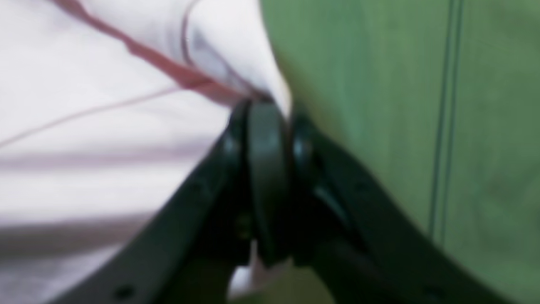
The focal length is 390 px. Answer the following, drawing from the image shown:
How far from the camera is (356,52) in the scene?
22.0cm

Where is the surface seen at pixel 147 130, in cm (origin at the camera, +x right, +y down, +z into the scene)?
(-5.6, -1.0, 18.1)

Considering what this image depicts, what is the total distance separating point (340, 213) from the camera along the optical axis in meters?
0.080

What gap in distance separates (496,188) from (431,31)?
0.099 metres

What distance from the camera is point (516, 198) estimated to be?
0.222 m

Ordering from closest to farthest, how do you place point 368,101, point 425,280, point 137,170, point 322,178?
point 425,280 → point 322,178 → point 137,170 → point 368,101

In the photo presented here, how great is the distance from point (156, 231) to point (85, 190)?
12.2 cm

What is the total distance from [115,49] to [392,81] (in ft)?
0.484

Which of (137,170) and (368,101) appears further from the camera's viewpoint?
(368,101)

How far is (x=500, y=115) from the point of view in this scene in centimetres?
22.6

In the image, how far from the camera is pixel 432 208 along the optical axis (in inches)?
8.51

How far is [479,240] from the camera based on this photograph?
0.217m

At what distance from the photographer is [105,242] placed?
17.8cm

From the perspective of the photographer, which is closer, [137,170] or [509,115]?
[137,170]

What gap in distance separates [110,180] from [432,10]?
0.200 metres

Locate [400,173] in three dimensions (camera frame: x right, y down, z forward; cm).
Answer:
(7.3, 1.2, 21.6)

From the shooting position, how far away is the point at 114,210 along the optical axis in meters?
0.179

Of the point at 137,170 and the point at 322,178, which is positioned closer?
the point at 322,178

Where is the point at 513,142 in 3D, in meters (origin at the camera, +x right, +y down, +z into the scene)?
(0.144, -0.006, 0.226)

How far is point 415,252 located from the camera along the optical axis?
0.214ft

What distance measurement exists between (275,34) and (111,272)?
0.177 m

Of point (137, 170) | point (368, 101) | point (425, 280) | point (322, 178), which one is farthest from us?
point (368, 101)

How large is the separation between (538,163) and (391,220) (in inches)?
8.07
